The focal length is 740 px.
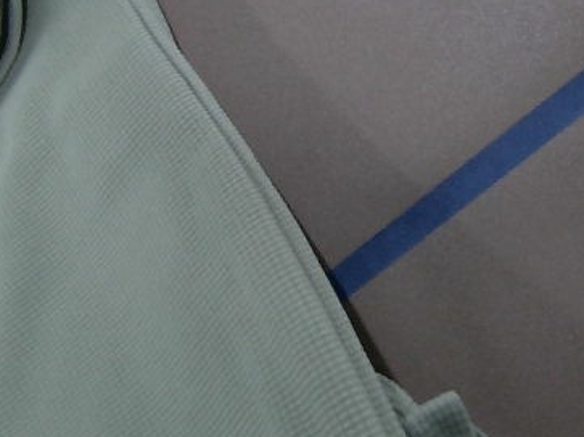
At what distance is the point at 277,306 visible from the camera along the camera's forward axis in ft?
0.68

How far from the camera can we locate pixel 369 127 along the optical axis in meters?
0.23

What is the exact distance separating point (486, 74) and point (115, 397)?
0.490ft

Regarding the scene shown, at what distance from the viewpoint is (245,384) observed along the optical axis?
212 mm

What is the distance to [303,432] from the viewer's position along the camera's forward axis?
0.20 metres

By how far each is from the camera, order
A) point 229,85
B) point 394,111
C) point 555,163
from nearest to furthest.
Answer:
point 555,163 → point 394,111 → point 229,85

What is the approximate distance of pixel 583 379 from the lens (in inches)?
7.33

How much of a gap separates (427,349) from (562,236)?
4.8 centimetres

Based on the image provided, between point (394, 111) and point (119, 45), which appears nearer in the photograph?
point (394, 111)

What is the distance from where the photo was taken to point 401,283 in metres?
0.21

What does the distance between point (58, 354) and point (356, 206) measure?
110mm

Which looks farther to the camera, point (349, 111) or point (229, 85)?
point (229, 85)

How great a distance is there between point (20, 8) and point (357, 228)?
0.16 meters

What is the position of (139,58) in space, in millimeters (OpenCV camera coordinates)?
(-51, -54, 252)

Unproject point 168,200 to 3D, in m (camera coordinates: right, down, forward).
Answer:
(-0.039, -0.006, 0.238)

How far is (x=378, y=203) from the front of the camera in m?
0.22

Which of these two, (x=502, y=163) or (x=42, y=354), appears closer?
(x=502, y=163)

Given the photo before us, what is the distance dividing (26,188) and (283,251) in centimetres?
11.2

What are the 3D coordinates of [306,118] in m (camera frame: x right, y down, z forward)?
(0.005, -0.032, 0.237)

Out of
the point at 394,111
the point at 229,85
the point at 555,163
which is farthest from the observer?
the point at 229,85

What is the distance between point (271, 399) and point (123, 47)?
0.13m

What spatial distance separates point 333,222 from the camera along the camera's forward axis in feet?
0.74

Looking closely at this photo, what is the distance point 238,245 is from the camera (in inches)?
8.63
